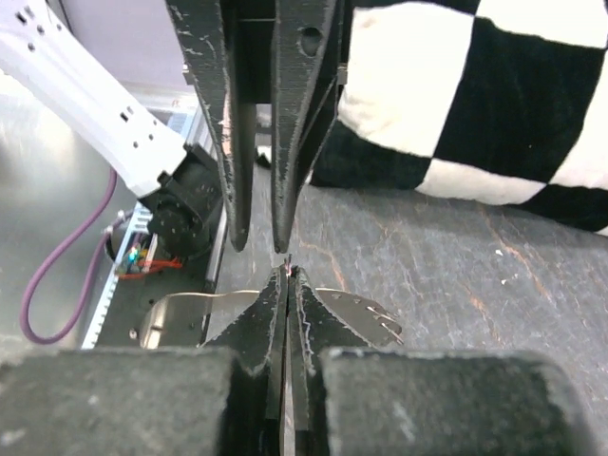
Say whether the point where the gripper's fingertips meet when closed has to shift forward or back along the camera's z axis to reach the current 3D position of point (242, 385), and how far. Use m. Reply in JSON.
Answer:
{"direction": "back", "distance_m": 0.108}

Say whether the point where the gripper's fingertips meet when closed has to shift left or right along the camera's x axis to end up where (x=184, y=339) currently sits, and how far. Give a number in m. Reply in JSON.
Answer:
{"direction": "left", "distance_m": 0.129}

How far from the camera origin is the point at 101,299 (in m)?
0.473

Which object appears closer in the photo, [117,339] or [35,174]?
[117,339]

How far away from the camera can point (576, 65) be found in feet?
1.452

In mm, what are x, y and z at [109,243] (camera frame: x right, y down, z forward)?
(-249, 20, 517)

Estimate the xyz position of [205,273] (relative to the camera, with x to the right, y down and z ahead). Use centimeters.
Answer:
(-12.2, 5.6, 50.5)

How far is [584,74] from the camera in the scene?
445 millimetres

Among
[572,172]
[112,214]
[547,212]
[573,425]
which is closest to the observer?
[573,425]

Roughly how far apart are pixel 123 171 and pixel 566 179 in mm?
511

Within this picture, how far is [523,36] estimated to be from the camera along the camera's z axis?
0.437 meters

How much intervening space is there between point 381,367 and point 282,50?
0.424ft

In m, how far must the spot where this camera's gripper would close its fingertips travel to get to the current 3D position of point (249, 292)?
0.362

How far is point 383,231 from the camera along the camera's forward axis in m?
0.581

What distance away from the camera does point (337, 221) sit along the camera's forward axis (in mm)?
583

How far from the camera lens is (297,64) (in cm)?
14.1

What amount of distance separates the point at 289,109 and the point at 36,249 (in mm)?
491

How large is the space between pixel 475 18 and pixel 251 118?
0.369m

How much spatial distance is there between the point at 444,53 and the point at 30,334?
53.8 centimetres

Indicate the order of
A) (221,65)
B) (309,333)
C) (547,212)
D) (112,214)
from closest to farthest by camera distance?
1. (309,333)
2. (221,65)
3. (112,214)
4. (547,212)

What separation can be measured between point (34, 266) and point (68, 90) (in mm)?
250

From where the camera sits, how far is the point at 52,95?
35.0cm

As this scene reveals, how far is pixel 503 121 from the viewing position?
0.470m

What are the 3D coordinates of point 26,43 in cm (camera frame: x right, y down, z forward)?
(-22.6, -15.1, 32.6)

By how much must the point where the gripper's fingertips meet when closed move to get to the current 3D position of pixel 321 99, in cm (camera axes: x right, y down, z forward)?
(1.3, -7.2, 2.5)

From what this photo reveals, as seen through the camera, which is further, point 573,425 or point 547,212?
point 547,212
